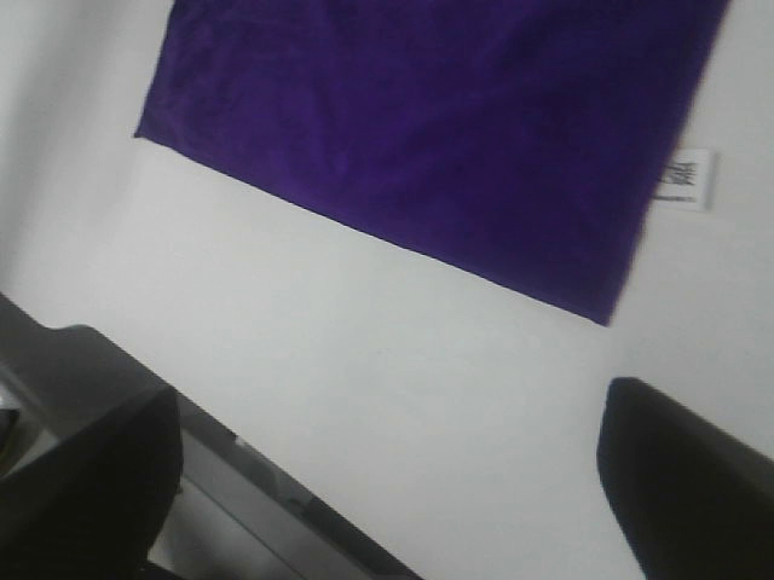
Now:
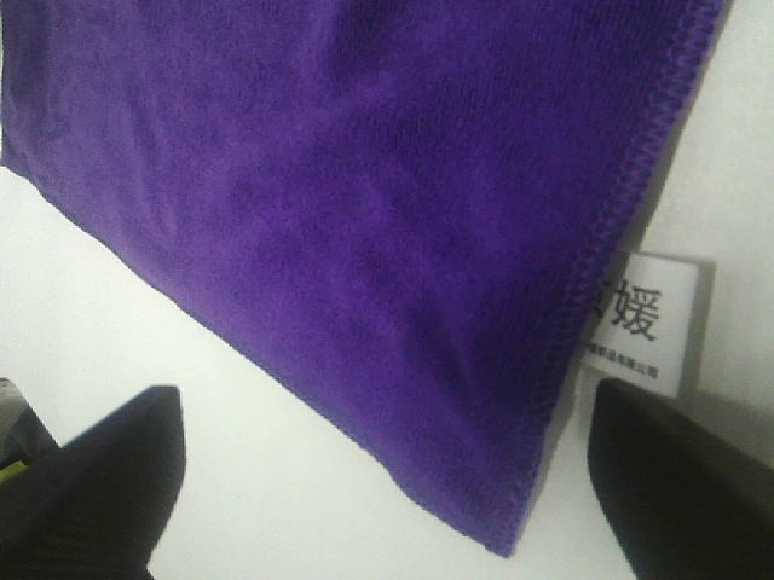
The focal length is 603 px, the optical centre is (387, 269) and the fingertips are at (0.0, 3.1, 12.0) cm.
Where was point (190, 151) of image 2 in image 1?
[370, 116]
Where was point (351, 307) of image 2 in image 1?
[500, 200]
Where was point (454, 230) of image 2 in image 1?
[580, 149]
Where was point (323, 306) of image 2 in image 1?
[477, 202]
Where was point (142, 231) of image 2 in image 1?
[310, 172]
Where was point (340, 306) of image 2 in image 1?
[491, 201]
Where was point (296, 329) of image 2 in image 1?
[452, 220]
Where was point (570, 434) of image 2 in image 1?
[646, 244]
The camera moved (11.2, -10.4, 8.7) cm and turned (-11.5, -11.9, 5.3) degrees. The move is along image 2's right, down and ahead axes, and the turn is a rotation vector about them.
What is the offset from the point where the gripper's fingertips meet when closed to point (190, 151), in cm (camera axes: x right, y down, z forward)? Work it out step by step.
Match in image 1: (370, 116)
Lens distortion: small
Without the rotation = (370, 116) rotated by (11.5, 11.9, -5.3) degrees = (479, -29)
Disparity in x = 479 - 190 = 289 px
Pixels from centre = 479 - 387 = 92 px
Depth = (focal length * move right - pixels from centre * move ahead) / disparity = (603 * 11.2 - 92 * 8.7) / 289 = (6753.6 - 800.4) / 289 = 5953.2 / 289 = 20.6 cm
Right of the camera = (x - centre x) * depth / focal length = (190 - 387) * 20.6 / 603 = -6.7 cm
Down from the camera = (y - centre y) * depth / focal length = (151 - 269) * 20.6 / 603 = -4.0 cm
Offset = (right, down, depth) - fingertips = (-6.7, -4.0, 20.6) - (0.0, 3.1, 12.0) = (-6.7, -7.1, 8.6) cm
Would the fingertips close on that exact spot? no
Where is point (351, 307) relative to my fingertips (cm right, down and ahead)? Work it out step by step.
Match in image 1: (500, 200)
Lens distortion: small
Without the rotation = (500, 200) rotated by (11.5, 11.9, -5.3) degrees = (632, 46)
Disparity in x = 632 - 351 = 281 px
Pixels from centre = 632 - 387 = 245 px
Depth = (focal length * move right - pixels from centre * move ahead) / disparity = (603 * 11.2 - 245 * 8.7) / 281 = (6753.6 - 2131.5) / 281 = 4622.1 / 281 = 16.4 cm
Right of the camera = (x - centre x) * depth / focal length = (351 - 387) * 16.4 / 603 = -1.0 cm
Down from the camera = (y - centre y) * depth / focal length = (307 - 269) * 16.4 / 603 = 1.0 cm
Offset = (right, down, depth) - fingertips = (-1.0, 1.0, 16.4) - (0.0, 3.1, 12.0) = (-1.0, -2.1, 4.4) cm
Would the fingertips close on that exact spot? no
